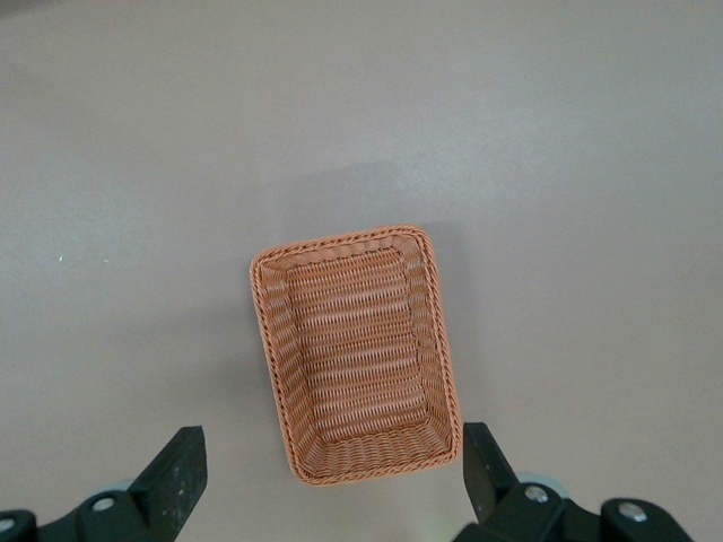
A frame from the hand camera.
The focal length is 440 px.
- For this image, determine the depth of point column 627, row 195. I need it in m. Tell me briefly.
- Approximately 0.605 m.
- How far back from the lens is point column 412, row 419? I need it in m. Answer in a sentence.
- Its depth is about 0.647 m.
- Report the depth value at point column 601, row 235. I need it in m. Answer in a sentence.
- Its depth is about 0.613 m.
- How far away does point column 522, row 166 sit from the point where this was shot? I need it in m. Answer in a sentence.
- It's roughly 0.605 m from the lens.
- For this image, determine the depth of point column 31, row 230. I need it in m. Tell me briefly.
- 0.636 m.
